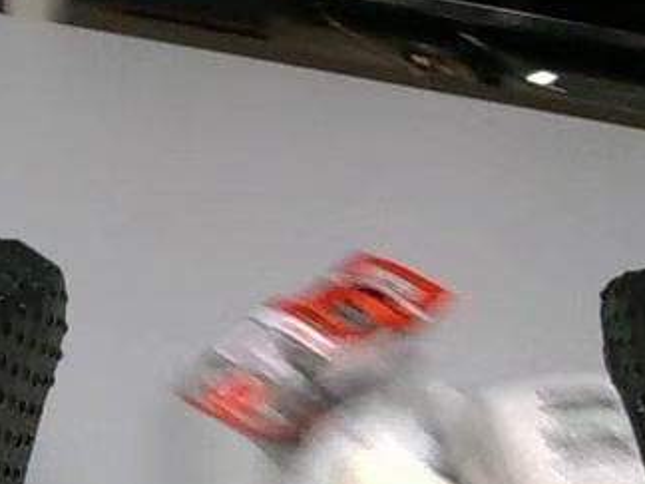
The spot at (548,479) and the spot at (196,379): which is further from the camera?
A) the spot at (548,479)
B) the spot at (196,379)
Answer: B) the spot at (196,379)
What distance is the spot at (20,341) from the camera at?
A) 0.60 meters
B) 0.16 meters
C) 0.31 meters
D) 0.08 meters
Answer: D) 0.08 meters
Quick one: depth of the spot at (283,463)?
A) 0.27 meters
B) 0.17 meters
Answer: A) 0.27 meters
Which is farther out, the spot at (10,461) or the spot at (321,451)?
A) the spot at (321,451)
B) the spot at (10,461)
Answer: A) the spot at (321,451)
